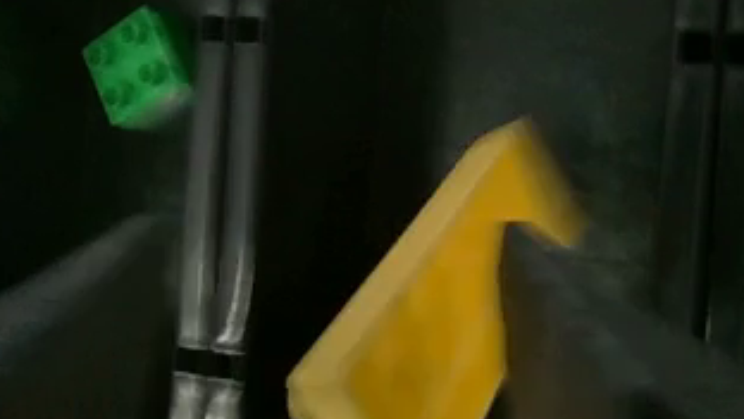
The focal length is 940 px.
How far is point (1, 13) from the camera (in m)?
0.32
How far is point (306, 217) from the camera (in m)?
0.27
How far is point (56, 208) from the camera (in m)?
0.35
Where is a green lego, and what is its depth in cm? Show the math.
Location: (132, 60)
Opposite edges: (118, 24), (156, 121)
Apparent size = √((156 - 118)² + (121 - 24)²) = 104 px
Physical size ≈ 3.7 cm
Distance = focal length × physical size / apparent size = 940 × 3.7 / 104 = 33.4 cm
